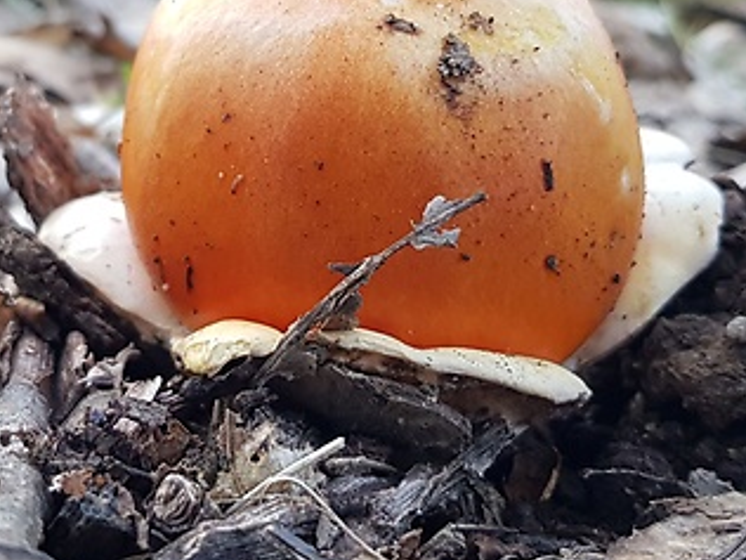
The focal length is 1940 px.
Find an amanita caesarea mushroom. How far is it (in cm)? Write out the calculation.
Pixel: (390, 128)
Edge pixels: (154, 24), (697, 270)
Size in the image = sqrt((697 - 154)^2 + (270 - 24)^2) = 596 px
Physical size: about 7.1 cm
Depth = focal length * physical size / size in the image = 1940 * 7.1 / 596 = 23.1 cm
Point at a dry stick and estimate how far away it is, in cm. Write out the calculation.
Pixel: (364, 275)
Edge pixels: (256, 376), (480, 192)
Size in the image = sqrt((480 - 256)^2 + (376 - 192)^2) = 290 px
Physical size: about 3.2 cm
Depth = focal length * physical size / size in the image = 1940 * 3.2 / 290 = 21.4 cm
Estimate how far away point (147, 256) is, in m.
0.242
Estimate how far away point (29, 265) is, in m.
0.243
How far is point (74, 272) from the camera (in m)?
0.244
